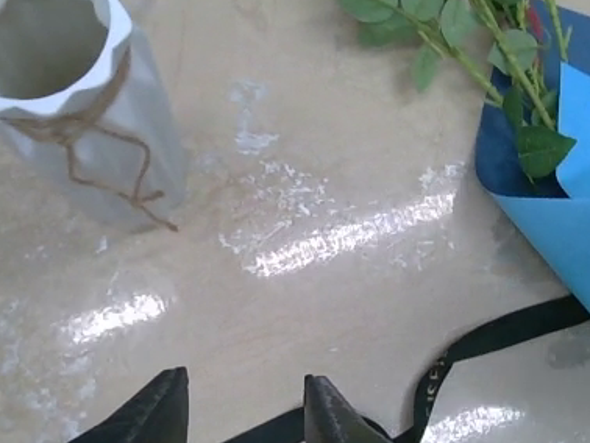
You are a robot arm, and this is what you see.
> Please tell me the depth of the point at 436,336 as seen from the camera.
It's about 0.453 meters away.
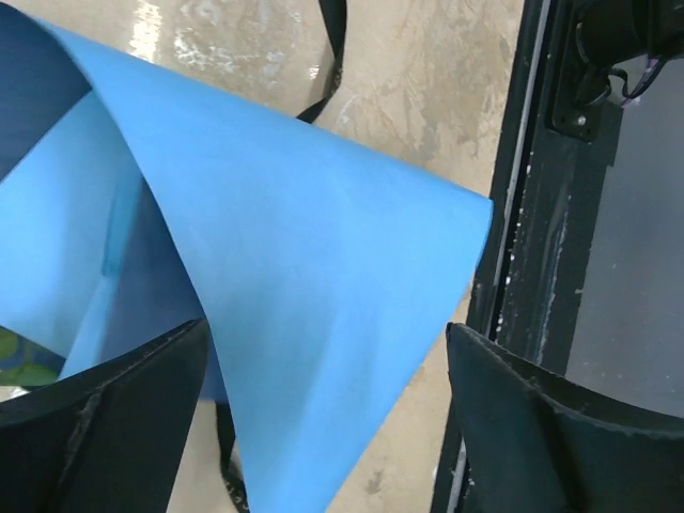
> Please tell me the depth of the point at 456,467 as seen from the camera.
It's about 0.423 meters away.
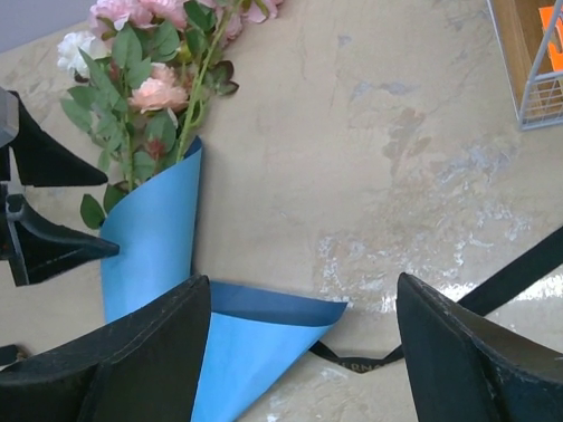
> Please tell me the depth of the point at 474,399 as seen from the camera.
It's about 0.076 meters away.
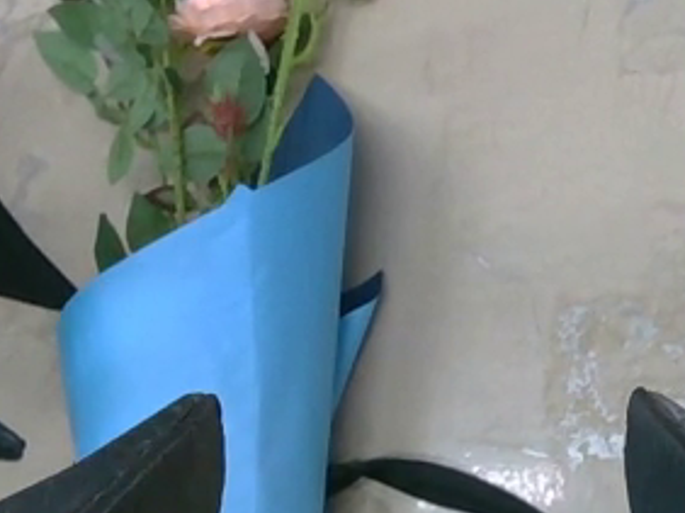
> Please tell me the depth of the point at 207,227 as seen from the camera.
It's about 0.419 meters away.
